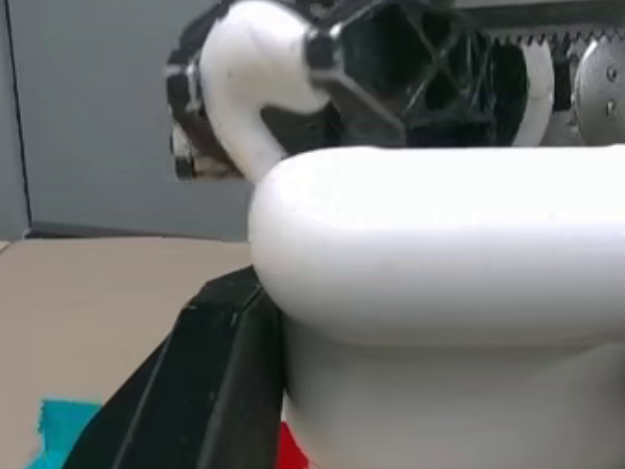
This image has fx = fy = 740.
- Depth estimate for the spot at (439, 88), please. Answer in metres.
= 0.124
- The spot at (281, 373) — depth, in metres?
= 0.092
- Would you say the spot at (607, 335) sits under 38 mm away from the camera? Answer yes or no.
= No.
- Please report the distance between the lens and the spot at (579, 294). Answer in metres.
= 0.072
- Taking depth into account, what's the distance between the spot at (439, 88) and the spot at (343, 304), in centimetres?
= 6.1
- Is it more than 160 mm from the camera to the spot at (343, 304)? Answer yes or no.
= No.
